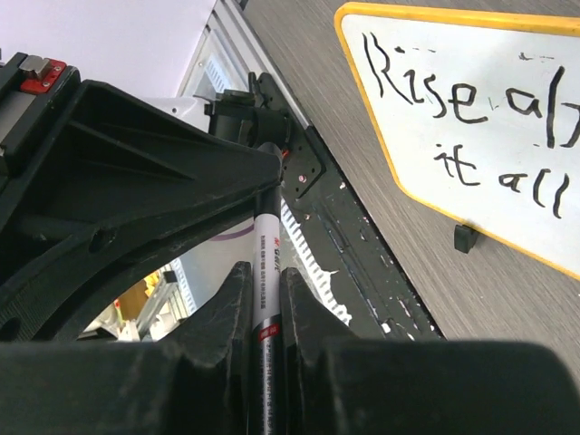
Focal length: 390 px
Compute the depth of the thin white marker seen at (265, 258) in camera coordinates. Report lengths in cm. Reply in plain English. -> From the lens, the thin white marker seen at (265, 258) is about 14 centimeters away.
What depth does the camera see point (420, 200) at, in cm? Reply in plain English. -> The camera sees point (420, 200) at a depth of 40 centimeters.
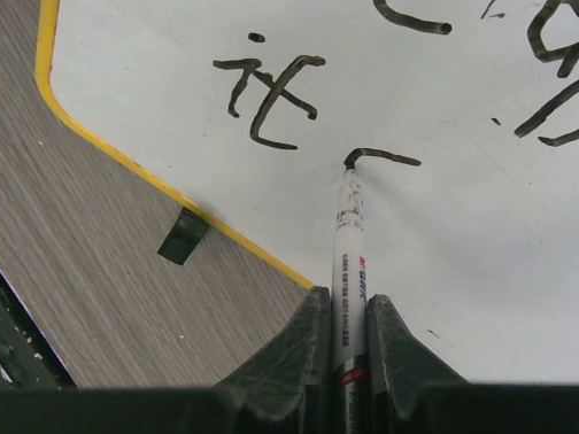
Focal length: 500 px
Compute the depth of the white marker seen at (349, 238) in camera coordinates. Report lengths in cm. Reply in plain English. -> From the lens, the white marker seen at (349, 238) is about 15 centimeters away.
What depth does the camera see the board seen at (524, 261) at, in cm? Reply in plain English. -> The camera sees the board seen at (524, 261) at a depth of 18 centimeters.
